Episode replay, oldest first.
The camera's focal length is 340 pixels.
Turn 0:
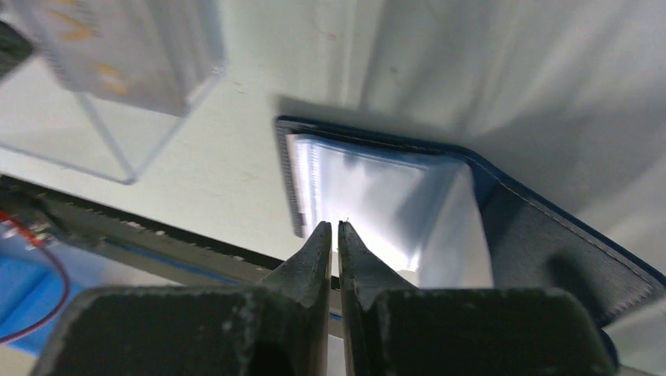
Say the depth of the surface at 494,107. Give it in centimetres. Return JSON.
{"result_cm": 12.0}
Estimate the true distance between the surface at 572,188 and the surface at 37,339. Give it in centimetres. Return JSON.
{"result_cm": 71.6}
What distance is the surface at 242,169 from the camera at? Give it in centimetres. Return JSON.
{"result_cm": 19.2}
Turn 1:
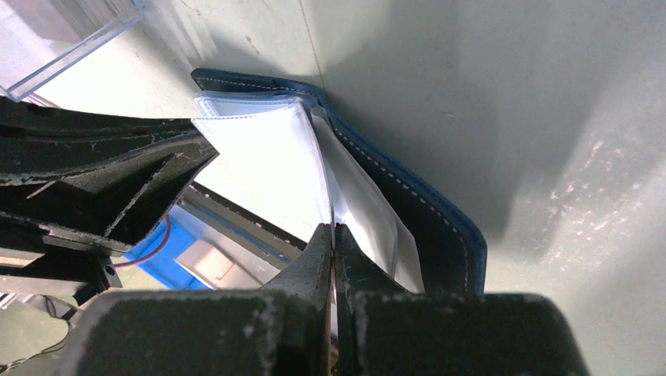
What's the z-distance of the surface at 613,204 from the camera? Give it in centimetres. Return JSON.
{"result_cm": 8.7}
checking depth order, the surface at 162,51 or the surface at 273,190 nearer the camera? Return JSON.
{"result": "surface at 162,51"}
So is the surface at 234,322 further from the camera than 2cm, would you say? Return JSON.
{"result": true}
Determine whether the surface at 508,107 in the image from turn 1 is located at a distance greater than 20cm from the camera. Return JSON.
{"result": false}
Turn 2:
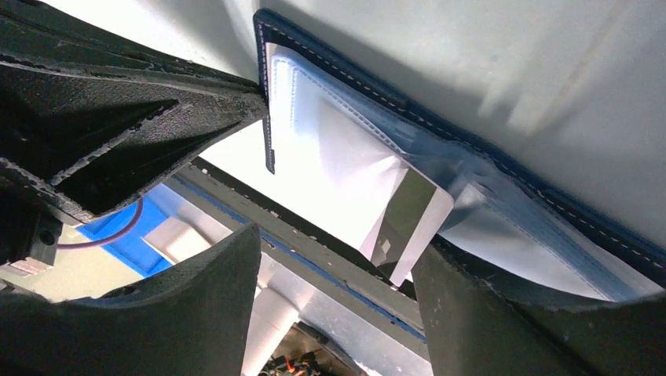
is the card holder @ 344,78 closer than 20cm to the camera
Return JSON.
{"result": true}
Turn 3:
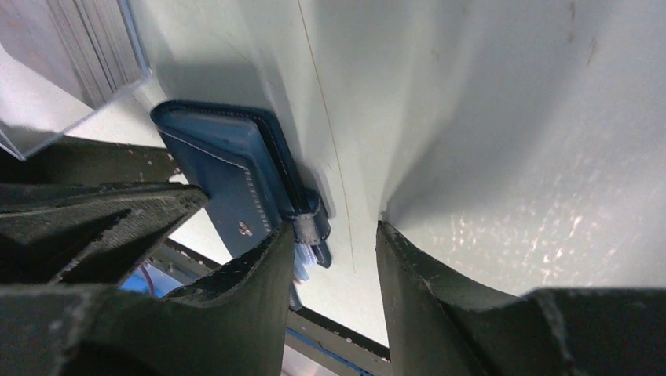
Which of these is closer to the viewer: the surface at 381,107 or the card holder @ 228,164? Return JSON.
{"result": "surface at 381,107"}
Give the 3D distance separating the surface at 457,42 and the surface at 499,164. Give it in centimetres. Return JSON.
{"result_cm": 3.8}
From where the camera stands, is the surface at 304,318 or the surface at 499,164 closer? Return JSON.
{"result": "surface at 499,164"}
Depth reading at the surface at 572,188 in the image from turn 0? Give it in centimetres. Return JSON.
{"result_cm": 13.7}
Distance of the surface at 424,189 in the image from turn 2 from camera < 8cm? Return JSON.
{"result": false}
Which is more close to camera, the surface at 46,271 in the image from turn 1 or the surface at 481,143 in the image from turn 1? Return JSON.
{"result": "surface at 481,143 in the image from turn 1"}
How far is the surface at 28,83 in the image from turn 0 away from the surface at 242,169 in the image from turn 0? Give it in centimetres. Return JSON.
{"result_cm": 13.0}
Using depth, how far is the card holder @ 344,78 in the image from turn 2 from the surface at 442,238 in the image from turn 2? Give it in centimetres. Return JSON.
{"result_cm": 6.3}
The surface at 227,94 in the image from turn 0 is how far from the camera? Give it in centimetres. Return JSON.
{"result_cm": 15.3}
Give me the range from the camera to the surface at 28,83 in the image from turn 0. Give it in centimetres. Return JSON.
{"result_cm": 18.9}
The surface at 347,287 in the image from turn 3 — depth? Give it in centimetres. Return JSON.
{"result_cm": 21.4}
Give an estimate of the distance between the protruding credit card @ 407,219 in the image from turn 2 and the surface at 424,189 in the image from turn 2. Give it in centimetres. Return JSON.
{"result_cm": 1.7}
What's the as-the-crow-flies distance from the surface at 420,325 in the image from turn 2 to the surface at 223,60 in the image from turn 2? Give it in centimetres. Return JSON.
{"result_cm": 21.6}
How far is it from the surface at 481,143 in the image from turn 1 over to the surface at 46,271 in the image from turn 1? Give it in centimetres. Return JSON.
{"result_cm": 17.0}
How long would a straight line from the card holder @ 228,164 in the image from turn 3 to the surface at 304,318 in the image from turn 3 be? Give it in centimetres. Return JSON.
{"result_cm": 20.5}
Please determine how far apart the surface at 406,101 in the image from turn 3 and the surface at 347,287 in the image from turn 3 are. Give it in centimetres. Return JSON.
{"result_cm": 14.4}
